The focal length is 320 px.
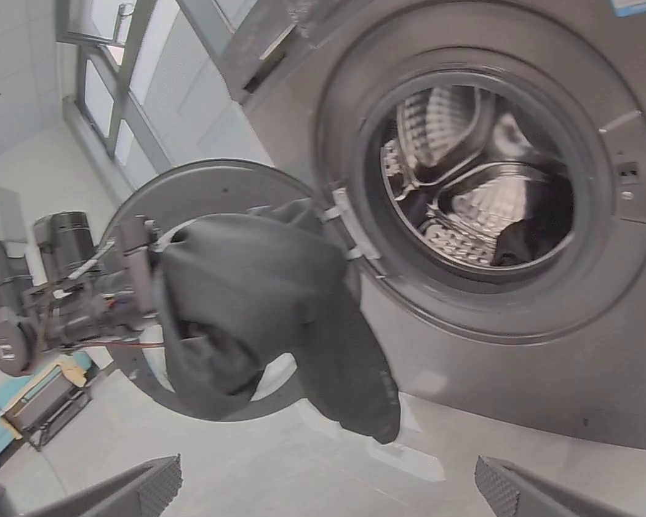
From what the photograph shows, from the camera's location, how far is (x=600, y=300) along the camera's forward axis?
299mm

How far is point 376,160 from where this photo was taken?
468 millimetres

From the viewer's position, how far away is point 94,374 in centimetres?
249.6

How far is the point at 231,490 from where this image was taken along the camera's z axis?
696 millimetres

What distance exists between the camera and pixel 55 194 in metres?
3.153

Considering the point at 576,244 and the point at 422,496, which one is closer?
the point at 576,244

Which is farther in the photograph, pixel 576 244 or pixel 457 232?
pixel 457 232

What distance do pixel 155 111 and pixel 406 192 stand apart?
95.74 inches

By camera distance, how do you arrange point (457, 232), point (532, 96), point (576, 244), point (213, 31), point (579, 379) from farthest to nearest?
point (213, 31) > point (457, 232) > point (579, 379) > point (576, 244) > point (532, 96)

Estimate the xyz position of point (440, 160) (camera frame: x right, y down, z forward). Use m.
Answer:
(0.255, -0.219, 0.671)

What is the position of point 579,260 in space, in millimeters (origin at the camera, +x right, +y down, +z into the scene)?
(284, -6, 299)

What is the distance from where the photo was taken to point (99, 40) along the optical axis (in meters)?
2.036

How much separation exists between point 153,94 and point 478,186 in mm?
2518

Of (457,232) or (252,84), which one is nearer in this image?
(252,84)

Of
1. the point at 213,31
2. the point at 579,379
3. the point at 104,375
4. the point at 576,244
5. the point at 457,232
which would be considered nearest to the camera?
the point at 576,244

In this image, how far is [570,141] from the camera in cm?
25.1

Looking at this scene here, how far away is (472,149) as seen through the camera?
0.594m

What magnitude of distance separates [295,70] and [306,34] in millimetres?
58

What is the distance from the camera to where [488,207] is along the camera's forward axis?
2.107 feet

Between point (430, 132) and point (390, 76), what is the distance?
347mm

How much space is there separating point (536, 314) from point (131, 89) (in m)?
3.146

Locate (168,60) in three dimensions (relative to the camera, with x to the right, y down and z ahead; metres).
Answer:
(-0.994, -1.324, 1.823)

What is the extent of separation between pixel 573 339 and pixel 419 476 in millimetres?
395
